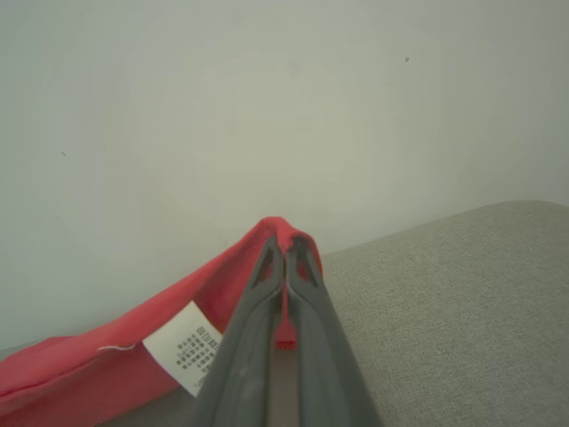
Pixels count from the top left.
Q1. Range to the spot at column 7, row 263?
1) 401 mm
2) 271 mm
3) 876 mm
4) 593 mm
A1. 4) 593 mm

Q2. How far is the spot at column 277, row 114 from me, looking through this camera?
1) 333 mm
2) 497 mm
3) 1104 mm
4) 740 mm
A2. 2) 497 mm

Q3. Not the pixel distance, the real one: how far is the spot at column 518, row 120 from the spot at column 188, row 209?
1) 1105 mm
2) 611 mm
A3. 2) 611 mm

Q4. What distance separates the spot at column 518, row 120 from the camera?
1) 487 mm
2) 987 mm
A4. 1) 487 mm

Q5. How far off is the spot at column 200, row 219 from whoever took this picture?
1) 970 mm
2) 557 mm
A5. 2) 557 mm

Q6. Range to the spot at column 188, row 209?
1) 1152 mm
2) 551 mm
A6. 2) 551 mm

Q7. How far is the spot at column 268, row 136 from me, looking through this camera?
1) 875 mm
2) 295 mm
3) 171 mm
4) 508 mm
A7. 4) 508 mm

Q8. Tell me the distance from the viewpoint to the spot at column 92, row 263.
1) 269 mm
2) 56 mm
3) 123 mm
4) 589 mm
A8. 4) 589 mm

